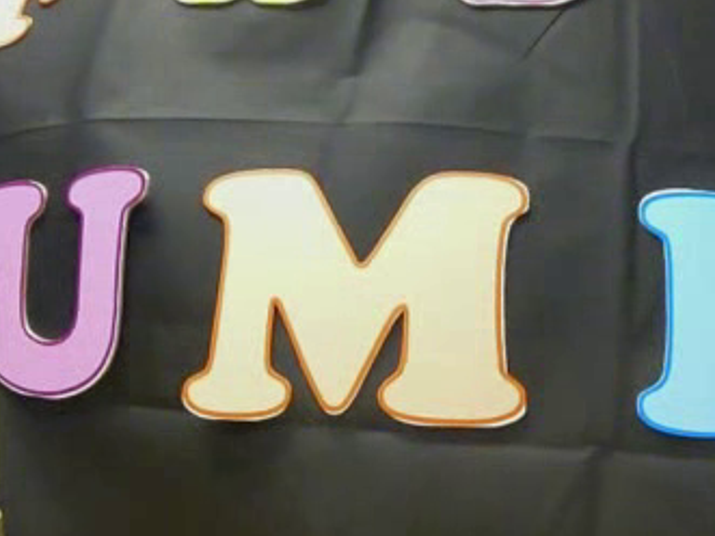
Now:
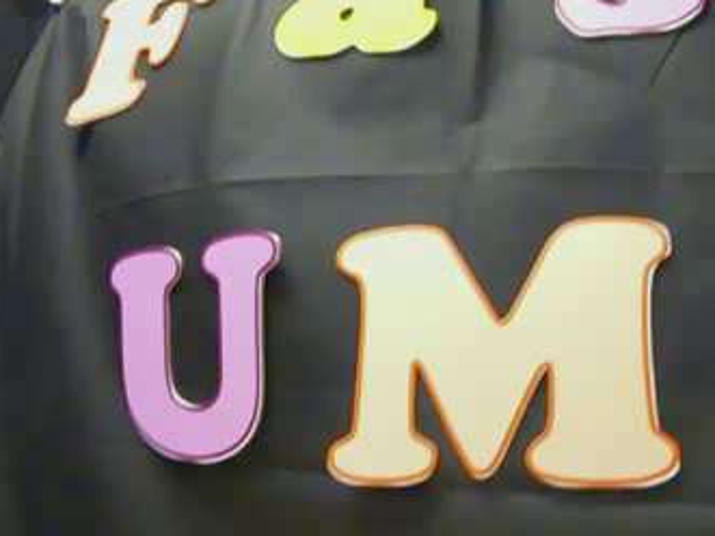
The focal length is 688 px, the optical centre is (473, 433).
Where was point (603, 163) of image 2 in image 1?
[473, 122]
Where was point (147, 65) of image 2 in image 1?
[37, 3]
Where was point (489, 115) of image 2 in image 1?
[368, 70]
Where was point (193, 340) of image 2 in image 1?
[51, 273]
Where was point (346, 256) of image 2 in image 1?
[213, 195]
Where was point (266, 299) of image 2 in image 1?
[130, 235]
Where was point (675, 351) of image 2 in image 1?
[526, 301]
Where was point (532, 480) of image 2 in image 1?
[383, 418]
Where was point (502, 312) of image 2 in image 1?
[362, 256]
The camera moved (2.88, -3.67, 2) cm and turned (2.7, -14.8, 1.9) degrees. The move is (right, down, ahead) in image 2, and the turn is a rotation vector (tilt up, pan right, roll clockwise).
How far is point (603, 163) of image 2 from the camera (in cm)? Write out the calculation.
Match in image 1: (473, 122)
Lens distortion: too large to triangulate
Depth by eye: about 68.9 cm
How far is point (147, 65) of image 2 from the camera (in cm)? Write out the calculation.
Match in image 1: (37, 3)
Lens distortion: too large to triangulate
Depth by eye: about 85.7 cm
